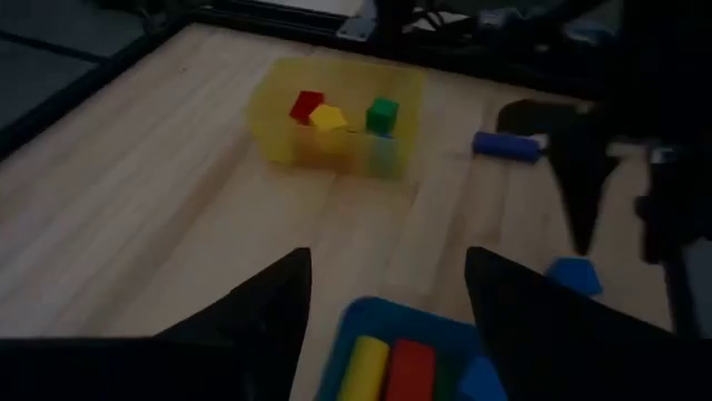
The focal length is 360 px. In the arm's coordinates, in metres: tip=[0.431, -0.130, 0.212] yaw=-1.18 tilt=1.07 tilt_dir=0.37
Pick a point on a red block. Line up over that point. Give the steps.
Red block: pixel (412, 372)
Going straight down, the gripper lands: below the picture
Offset right in the picture ≈ 0.033 m
Offset up in the picture ≈ 0.017 m
Picture right, in the arm's axes = (cos(yaw), sin(yaw)) = (cos(-1.18), sin(-1.18)) = (0.381, -0.925)
Picture up, in the arm's axes = (-sin(yaw), cos(yaw)) = (0.925, 0.381)
Move = offset right * picture right + offset up * picture up = 0.033 * (0.381, -0.925) + 0.017 * (0.925, 0.381) = (0.028, -0.024) m
Goal = tip + move = (0.431, -0.130) + (0.028, -0.024) = (0.459, -0.154) m
Distance to move = sqrt(0.028^2 + (-0.024)^2) = 0.037 m
Lined up before moving (within 0.02 m)? 0.037 >= 0.02, so no
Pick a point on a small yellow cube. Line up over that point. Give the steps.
Small yellow cube: pixel (327, 118)
Going straight down, the gripper lands: below the picture
Offset right in the picture ≈ -0.039 m
Offset up in the picture ≈ 0.266 m
Picture right, in the arm's axes = (cos(yaw), sin(yaw)) = (cos(-1.18), sin(-1.18)) = (0.381, -0.925)
Picture up, in the arm's axes = (-sin(yaw), cos(yaw)) = (0.925, 0.381)
Move = offset right * picture right + offset up * picture up = -0.039 * (0.381, -0.925) + 0.266 * (0.925, 0.381) = (0.231, 0.137) m
Goal = tip + move = (0.431, -0.130) + (0.231, 0.137) = (0.662, 0.007) m
Distance to move = sqrt(0.231^2 + 0.137^2) = 0.269 m
Lined up before moving (within 0.02 m)? 0.269 >= 0.02, so no
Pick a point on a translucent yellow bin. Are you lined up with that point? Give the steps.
Translucent yellow bin: pixel (349, 150)
Going straight down, the gripper lands: below the picture
Offset right in the picture ≈ -0.015 m
Offset up in the picture ≈ 0.243 m
Picture right, in the arm's axes = (cos(yaw), sin(yaw)) = (cos(-1.18), sin(-1.18)) = (0.381, -0.925)
Picture up, in the arm's axes = (-sin(yaw), cos(yaw)) = (0.925, 0.381)
Move = offset right * picture right + offset up * picture up = -0.015 * (0.381, -0.925) + 0.243 * (0.925, 0.381) = (0.219, 0.106) m
Goal = tip + move = (0.431, -0.130) + (0.219, 0.106) = (0.650, -0.024) m
Distance to move = sqrt(0.219^2 + 0.106^2) = 0.243 m
Lined up (within 0.02 m)? 0.243 >= 0.02, so no
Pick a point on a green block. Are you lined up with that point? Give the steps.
Green block: pixel (382, 115)
Going straight down, the gripper lands: below the picture
Offset right in the picture ≈ 0.022 m
Offset up in the picture ≈ 0.298 m
Picture right, in the arm's axes = (cos(yaw), sin(yaw)) = (cos(-1.18), sin(-1.18)) = (0.381, -0.925)
Picture up, in the arm's axes = (-sin(yaw), cos(yaw)) = (0.925, 0.381)
Move = offset right * picture right + offset up * picture up = 0.022 * (0.381, -0.925) + 0.298 * (0.925, 0.381) = (0.284, 0.093) m
Goal = tip + move = (0.431, -0.130) + (0.284, 0.093) = (0.715, -0.037) m
Distance to move = sqrt(0.284^2 + 0.093^2) = 0.299 m
Lined up (within 0.02 m)? 0.299 >= 0.02, so no
